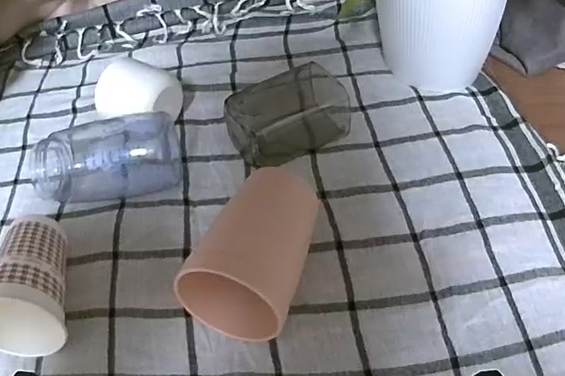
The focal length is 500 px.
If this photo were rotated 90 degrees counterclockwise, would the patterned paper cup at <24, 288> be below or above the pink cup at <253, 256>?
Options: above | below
below
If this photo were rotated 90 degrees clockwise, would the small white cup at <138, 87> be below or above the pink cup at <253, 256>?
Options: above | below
above
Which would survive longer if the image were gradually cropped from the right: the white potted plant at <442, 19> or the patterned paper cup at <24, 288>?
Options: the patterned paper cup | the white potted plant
the patterned paper cup
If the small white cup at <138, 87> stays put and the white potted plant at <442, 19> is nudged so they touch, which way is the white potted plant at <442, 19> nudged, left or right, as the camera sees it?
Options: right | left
left
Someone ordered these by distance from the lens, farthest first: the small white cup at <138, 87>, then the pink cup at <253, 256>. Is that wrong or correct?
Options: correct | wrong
correct
